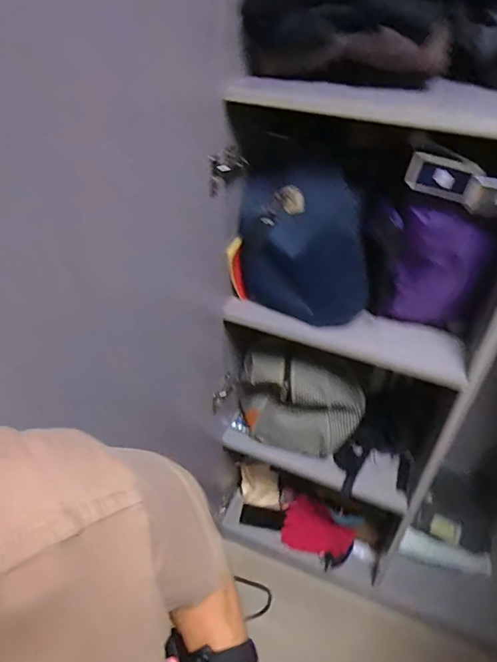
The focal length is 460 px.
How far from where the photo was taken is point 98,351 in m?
0.80

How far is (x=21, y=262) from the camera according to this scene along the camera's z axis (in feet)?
1.79

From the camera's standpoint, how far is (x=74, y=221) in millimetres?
501

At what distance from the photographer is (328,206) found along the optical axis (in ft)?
2.56

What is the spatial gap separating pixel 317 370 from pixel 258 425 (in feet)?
0.76

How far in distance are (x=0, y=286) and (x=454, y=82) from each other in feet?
2.32

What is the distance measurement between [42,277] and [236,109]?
373mm

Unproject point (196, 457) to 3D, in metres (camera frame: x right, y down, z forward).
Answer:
(-0.135, 0.325, 1.175)

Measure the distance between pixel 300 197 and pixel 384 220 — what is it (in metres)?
0.15

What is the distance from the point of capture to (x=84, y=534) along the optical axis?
19.9 centimetres

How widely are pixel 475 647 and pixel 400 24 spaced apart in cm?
148.7

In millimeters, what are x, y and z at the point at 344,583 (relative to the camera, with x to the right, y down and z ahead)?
(270, 713, 1287)

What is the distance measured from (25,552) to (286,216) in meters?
0.71

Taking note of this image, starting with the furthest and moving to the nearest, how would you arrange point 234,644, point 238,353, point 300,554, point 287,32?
point 300,554, point 238,353, point 287,32, point 234,644

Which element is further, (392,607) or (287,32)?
(392,607)

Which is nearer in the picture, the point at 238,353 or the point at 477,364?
the point at 477,364

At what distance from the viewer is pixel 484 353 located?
29.39 inches

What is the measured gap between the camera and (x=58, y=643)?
0.19m

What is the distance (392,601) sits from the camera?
1.26m

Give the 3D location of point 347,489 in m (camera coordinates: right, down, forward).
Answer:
(0.238, 0.381, 1.098)

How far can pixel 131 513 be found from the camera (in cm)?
23.6

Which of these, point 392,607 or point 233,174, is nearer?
point 233,174

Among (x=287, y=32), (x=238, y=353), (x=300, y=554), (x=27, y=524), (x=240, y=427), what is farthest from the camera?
(x=300, y=554)
